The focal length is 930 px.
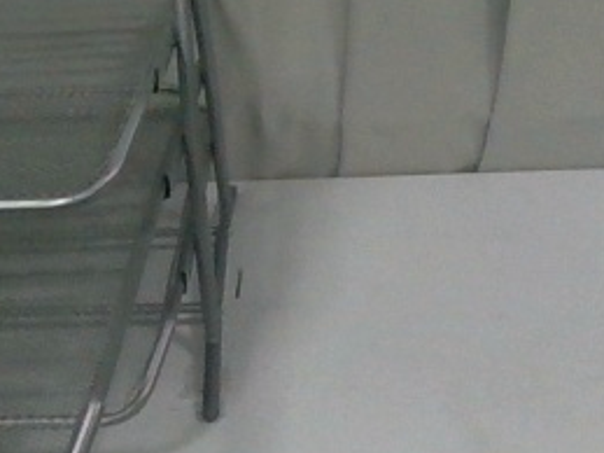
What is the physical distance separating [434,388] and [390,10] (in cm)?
29.5

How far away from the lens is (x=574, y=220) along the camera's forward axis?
0.702 meters

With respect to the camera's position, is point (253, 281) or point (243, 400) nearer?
point (243, 400)

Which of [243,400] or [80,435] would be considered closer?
[80,435]

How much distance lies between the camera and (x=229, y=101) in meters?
0.737

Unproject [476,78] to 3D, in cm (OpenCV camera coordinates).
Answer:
(13.5, -11.4, 72.2)

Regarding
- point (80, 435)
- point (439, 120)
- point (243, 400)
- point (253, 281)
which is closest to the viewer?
point (80, 435)

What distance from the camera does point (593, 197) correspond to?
0.734 m

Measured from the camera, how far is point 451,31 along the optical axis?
0.701 meters

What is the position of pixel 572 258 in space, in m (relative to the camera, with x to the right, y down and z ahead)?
(0.191, 0.023, 0.657)

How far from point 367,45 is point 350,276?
18.2cm

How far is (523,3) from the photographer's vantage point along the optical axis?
0.687 meters

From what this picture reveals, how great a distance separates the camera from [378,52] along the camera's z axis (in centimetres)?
70.7

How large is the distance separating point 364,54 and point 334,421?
0.308m

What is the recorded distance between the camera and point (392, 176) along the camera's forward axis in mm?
774

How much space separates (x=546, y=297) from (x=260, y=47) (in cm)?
28.4

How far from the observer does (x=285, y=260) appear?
660 millimetres

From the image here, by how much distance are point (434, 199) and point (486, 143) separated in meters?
0.065

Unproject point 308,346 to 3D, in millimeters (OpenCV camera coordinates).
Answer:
(4, 75, 577)

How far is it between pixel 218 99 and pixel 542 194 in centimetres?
26.9

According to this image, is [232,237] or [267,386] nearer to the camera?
[267,386]

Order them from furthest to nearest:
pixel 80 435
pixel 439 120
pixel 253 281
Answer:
1. pixel 439 120
2. pixel 253 281
3. pixel 80 435

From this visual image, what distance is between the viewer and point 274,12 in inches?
27.47
